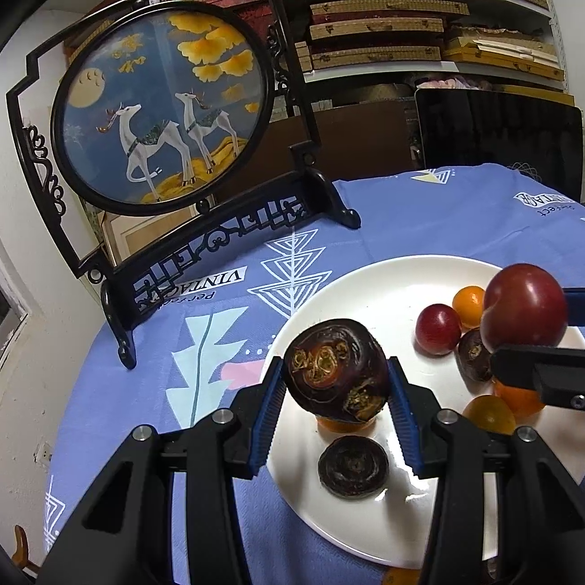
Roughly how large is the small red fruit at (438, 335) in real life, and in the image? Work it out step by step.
Real size ≈ 4.1 cm
Edges: (438, 303), (438, 357)
Apparent size = 357 - 303 = 54 px
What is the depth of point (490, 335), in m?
0.091
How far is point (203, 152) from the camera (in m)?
0.292
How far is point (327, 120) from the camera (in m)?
0.912
